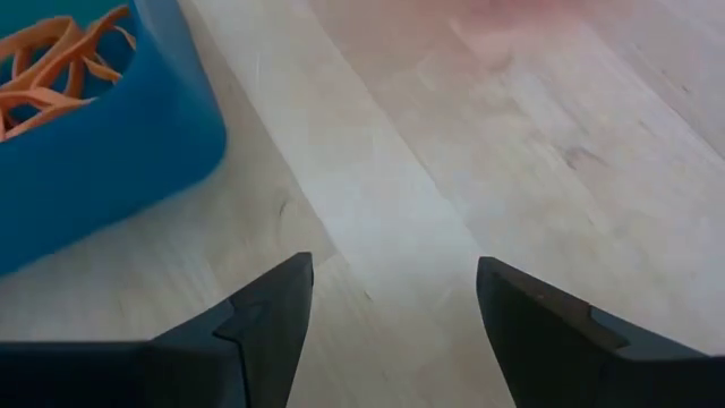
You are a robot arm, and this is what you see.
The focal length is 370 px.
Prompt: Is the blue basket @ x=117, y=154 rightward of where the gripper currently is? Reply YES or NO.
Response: NO

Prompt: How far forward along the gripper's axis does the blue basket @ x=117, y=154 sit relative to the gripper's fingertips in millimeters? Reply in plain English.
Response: 18 millimeters along the approach axis.

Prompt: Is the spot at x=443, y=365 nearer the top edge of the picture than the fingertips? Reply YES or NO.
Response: NO.

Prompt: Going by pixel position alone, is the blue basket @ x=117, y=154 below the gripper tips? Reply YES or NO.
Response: NO.

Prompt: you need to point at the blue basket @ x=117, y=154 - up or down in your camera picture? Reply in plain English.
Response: Up, in the image.

